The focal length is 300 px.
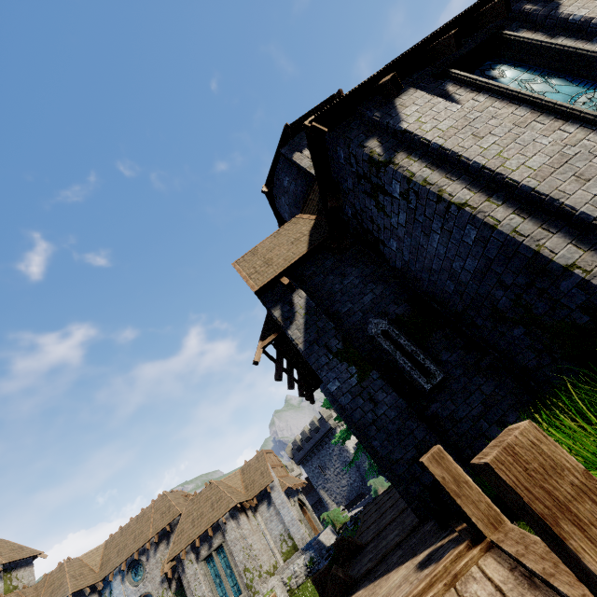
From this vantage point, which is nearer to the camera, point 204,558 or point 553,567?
point 553,567

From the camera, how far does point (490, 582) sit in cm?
303

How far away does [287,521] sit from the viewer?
25.6m

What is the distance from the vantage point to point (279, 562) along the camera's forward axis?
24328 millimetres

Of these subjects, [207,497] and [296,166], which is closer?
[296,166]

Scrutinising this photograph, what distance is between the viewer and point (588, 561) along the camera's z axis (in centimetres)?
130

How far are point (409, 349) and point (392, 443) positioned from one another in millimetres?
1914

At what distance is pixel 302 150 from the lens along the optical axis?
38.5ft

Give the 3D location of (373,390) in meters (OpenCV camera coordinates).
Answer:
(1.53, 1.87, 6.06)

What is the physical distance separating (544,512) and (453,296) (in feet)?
16.4

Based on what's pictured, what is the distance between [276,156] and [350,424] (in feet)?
34.0

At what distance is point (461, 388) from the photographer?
588cm

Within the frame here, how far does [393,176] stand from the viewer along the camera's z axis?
5078 mm

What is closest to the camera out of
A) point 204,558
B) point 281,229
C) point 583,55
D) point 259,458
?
point 583,55

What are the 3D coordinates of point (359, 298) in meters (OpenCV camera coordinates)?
(1.50, 0.01, 7.32)

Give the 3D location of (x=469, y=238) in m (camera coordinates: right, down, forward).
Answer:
(2.59, -0.91, 4.52)

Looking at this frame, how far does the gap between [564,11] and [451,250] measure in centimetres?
497

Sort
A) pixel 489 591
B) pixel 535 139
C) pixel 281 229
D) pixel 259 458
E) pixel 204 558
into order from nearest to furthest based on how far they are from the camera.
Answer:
pixel 489 591 → pixel 535 139 → pixel 281 229 → pixel 204 558 → pixel 259 458

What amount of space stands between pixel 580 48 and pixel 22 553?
48.8 m

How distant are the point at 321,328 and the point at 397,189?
3.37 m

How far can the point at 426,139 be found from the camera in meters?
4.80

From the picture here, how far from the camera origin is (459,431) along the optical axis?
5.56 meters

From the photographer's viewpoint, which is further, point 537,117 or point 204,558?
point 204,558
